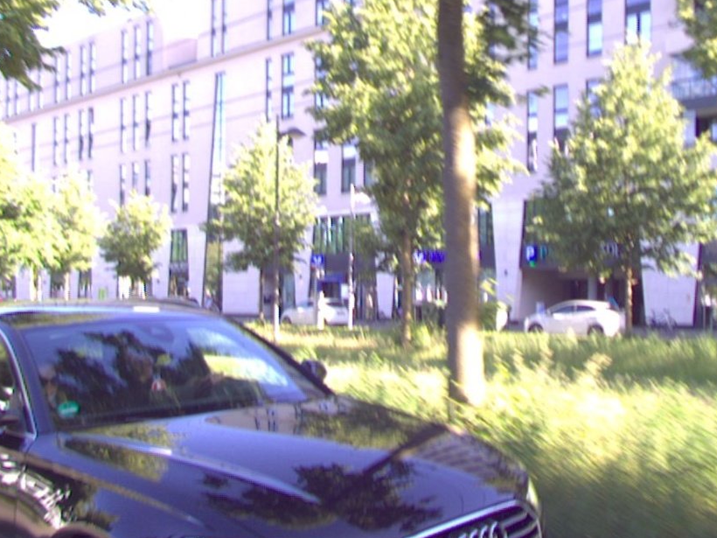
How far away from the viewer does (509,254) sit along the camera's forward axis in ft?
161

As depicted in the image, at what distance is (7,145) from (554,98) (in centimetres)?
4308

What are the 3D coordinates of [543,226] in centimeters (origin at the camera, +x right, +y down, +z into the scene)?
(627, -140, 2923)

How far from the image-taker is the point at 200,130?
69761 millimetres

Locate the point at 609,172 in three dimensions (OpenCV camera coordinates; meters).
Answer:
(8.41, -3.13, 28.83)

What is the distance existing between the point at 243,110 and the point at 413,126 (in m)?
48.4

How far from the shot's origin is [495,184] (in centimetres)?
2022

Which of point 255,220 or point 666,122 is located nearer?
point 666,122

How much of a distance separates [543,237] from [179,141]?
48.3 meters

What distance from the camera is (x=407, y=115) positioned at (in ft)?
67.5

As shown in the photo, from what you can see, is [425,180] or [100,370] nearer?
[100,370]

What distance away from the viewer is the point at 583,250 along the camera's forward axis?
97.5 feet

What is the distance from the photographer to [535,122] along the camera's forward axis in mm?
47945

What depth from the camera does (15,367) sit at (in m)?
5.68

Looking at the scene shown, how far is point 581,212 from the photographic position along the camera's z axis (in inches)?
1136

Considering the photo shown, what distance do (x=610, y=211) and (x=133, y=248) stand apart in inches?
1178

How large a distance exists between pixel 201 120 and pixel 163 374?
219ft

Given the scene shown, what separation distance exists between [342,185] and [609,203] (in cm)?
2893

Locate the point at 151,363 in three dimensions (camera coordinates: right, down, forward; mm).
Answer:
(-1240, 552, 5293)

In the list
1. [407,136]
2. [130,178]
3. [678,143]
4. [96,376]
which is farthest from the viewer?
[130,178]

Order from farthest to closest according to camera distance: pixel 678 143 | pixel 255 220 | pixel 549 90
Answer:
pixel 255 220, pixel 678 143, pixel 549 90

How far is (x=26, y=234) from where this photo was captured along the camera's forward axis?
35.2 metres

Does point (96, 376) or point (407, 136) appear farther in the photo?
point (407, 136)
